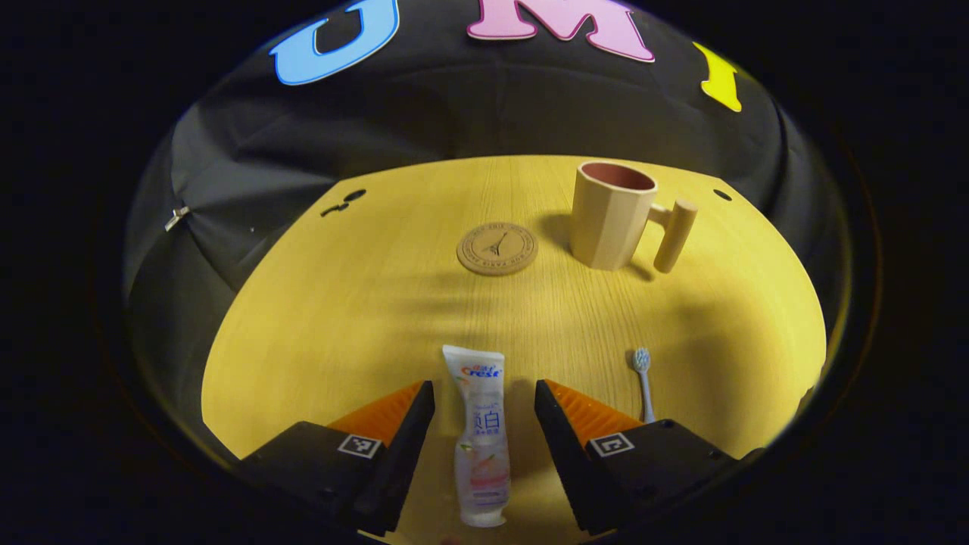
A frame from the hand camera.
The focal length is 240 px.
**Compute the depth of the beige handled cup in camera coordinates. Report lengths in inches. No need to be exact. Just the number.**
7

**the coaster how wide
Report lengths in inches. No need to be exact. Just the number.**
4

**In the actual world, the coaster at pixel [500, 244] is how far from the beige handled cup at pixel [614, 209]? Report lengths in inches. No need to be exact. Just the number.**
5

